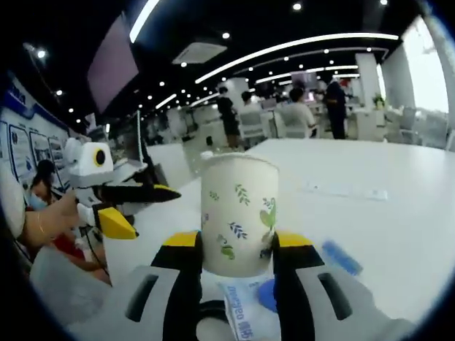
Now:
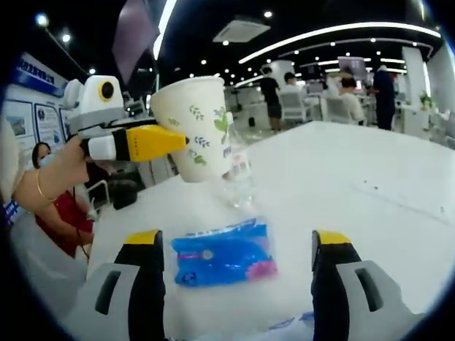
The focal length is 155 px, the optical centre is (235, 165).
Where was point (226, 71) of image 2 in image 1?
[183, 91]
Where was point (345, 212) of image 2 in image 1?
[294, 204]
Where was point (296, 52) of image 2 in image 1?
[251, 68]
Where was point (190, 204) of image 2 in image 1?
[185, 218]
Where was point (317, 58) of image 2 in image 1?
[270, 73]
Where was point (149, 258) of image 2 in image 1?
on the gripper
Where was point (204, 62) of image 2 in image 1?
[162, 84]
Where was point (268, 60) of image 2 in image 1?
[223, 78]
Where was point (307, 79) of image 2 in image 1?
[262, 95]
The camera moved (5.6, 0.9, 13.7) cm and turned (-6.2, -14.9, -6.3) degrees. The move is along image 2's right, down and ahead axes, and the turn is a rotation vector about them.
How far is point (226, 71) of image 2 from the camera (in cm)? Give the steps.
Match in image 1: (183, 91)
Lens distortion: too large to triangulate
Estimated depth ≈ 465.1 cm
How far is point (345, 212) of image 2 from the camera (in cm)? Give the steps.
Match in image 1: (294, 204)
Lens distortion: too large to triangulate
Estimated depth ≈ 20.5 cm
